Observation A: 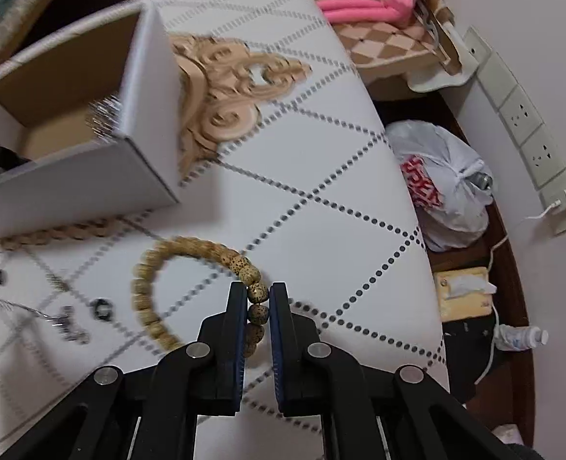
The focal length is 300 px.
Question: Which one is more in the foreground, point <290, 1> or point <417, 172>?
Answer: point <290, 1>

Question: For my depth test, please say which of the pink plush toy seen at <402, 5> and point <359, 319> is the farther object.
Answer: pink plush toy seen at <402, 5>

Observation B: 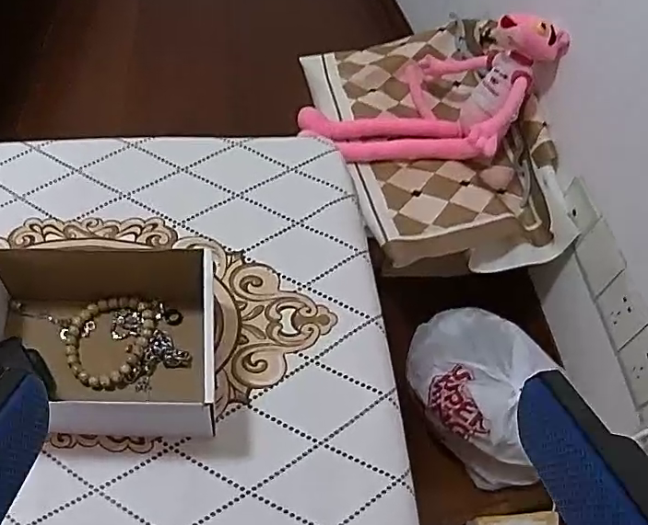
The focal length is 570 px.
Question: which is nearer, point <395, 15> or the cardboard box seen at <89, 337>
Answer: cardboard box seen at <89, 337>

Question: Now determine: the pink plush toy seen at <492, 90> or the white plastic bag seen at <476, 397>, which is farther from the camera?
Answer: pink plush toy

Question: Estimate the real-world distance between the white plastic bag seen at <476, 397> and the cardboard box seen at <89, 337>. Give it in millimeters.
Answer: 500

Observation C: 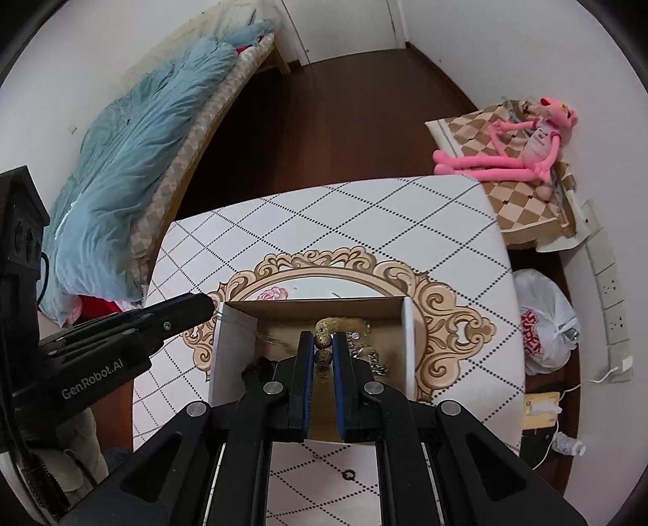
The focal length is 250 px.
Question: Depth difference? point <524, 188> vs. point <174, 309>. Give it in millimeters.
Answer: 344

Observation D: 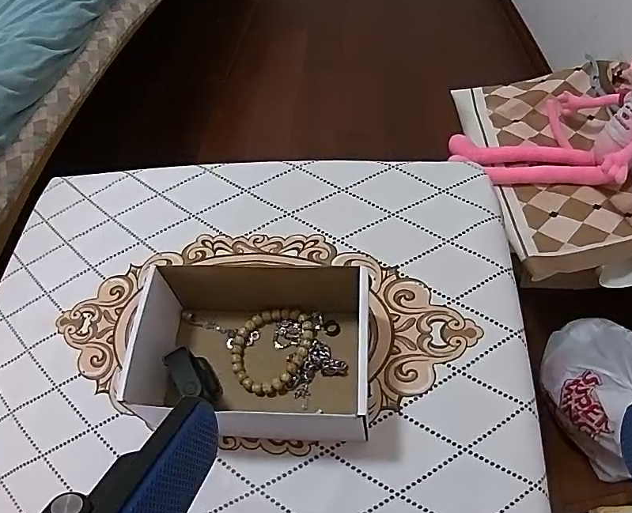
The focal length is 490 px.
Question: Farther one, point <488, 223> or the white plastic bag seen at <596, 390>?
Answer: white plastic bag seen at <596, 390>

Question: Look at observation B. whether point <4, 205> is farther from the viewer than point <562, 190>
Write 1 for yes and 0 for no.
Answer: 0

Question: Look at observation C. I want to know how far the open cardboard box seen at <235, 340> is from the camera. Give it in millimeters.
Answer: 250

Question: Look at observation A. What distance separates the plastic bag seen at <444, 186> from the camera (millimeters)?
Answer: 458

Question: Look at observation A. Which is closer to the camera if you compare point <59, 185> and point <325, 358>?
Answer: point <325, 358>

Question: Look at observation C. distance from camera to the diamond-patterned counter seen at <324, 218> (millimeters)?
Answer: 330

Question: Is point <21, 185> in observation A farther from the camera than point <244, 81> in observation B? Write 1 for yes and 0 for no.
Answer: 0

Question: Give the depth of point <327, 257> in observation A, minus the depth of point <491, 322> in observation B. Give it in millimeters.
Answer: -710

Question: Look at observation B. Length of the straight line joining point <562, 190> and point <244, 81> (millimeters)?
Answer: 831

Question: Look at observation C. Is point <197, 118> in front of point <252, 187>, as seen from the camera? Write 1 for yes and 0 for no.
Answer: 1

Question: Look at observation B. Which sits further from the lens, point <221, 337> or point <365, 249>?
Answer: point <365, 249>

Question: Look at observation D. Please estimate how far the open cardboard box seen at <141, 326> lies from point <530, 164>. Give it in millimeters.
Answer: 731

